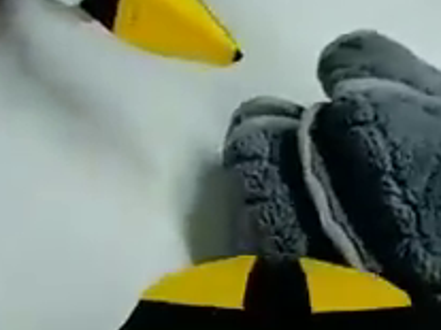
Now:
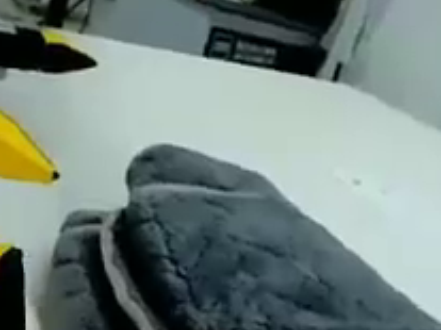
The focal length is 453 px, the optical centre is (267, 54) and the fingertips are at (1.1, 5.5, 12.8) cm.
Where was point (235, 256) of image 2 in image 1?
out of view
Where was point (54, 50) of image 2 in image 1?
out of view
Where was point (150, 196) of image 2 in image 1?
[367, 93]
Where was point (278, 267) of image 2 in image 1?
out of view
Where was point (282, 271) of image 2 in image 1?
out of view
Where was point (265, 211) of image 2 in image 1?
out of view
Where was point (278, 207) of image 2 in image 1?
out of view
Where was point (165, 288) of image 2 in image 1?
[387, 215]
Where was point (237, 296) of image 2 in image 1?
out of view
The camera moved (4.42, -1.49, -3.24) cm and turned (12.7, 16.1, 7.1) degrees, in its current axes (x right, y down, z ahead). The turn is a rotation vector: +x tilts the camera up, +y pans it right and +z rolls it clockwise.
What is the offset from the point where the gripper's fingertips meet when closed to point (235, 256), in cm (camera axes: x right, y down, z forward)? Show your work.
Same point in image 1: out of view, so can't triangulate
Depth ≈ 15.7 cm
Right of the camera ≈ -1.2 cm
Down from the camera ≈ 7.5 cm
Offset = (right, down, depth) - fingertips = (-1.2, 7.5, 15.7) - (1.1, 5.5, 12.8) = (-2.3, 2.0, 2.9) cm
If I closed now, would that point be between the fingertips? no
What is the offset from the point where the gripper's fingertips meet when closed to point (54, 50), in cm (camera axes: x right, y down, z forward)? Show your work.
Same point in image 1: out of view, so can't triangulate
Depth ≈ 30.8 cm
Right of the camera ≈ -15.7 cm
Down from the camera ≈ -0.4 cm
Offset = (right, down, depth) - fingertips = (-15.7, -0.4, 30.8) - (1.1, 5.5, 12.8) = (-16.8, -5.9, 18.0) cm
If I closed now, would that point be between the fingertips? no
